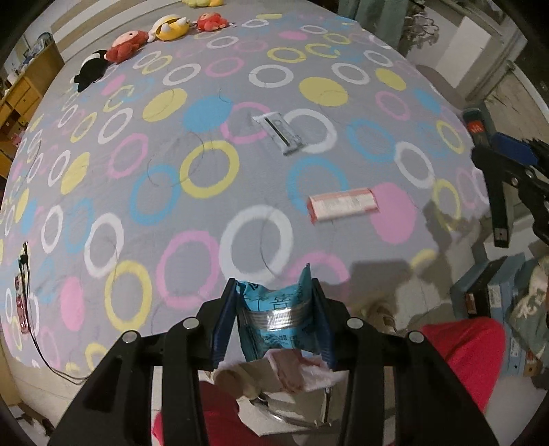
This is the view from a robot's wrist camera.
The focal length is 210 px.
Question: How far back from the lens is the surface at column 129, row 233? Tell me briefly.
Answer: Close to 28.1cm.

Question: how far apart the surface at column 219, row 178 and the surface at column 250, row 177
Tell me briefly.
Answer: About 5.0cm.

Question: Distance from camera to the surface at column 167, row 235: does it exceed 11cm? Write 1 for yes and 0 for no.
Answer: 1

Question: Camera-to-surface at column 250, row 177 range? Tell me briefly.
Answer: About 31.4cm.

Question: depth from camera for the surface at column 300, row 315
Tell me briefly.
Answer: Somewhere near 9.3cm.

